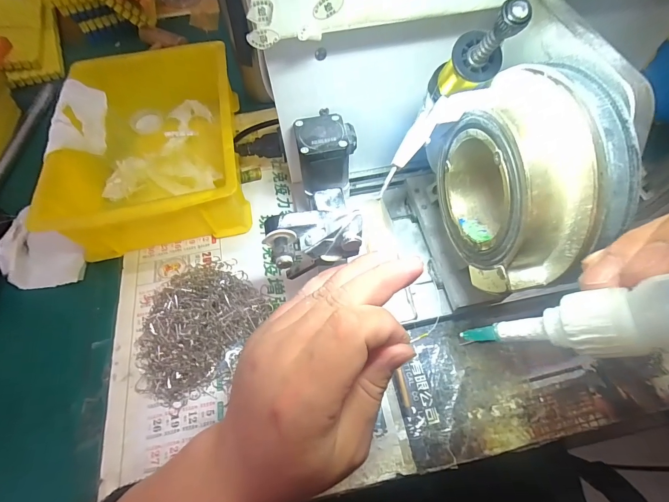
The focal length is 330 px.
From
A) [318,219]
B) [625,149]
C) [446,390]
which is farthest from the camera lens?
[446,390]

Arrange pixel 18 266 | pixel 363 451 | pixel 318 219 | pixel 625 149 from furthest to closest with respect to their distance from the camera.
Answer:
pixel 18 266
pixel 318 219
pixel 363 451
pixel 625 149

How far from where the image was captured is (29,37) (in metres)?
0.489

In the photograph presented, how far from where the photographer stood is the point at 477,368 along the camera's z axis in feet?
0.916

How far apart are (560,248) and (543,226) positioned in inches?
0.71

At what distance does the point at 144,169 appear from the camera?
1.195ft

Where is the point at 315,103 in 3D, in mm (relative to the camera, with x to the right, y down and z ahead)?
(-16, -125, 280)

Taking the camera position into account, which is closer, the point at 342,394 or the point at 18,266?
the point at 342,394

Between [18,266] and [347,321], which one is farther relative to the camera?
[18,266]

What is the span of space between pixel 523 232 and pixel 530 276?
32 mm

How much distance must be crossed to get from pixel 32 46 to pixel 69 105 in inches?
10.16

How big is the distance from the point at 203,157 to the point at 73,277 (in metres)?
0.182

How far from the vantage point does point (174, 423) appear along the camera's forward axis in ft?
0.887

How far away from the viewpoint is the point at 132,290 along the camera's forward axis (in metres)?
0.327

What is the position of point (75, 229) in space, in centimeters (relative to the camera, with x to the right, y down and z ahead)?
(-23.9, -2.0, 30.4)

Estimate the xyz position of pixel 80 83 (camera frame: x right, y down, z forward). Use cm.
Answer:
(-28.6, -18.8, 37.0)

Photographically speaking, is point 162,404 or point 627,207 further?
point 162,404

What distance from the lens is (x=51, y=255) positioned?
34.5 cm

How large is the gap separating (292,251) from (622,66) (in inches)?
7.03

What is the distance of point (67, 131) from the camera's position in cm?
33.5

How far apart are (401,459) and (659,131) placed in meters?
0.436

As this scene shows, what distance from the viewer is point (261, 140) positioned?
34.9cm

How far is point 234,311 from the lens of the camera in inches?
12.05
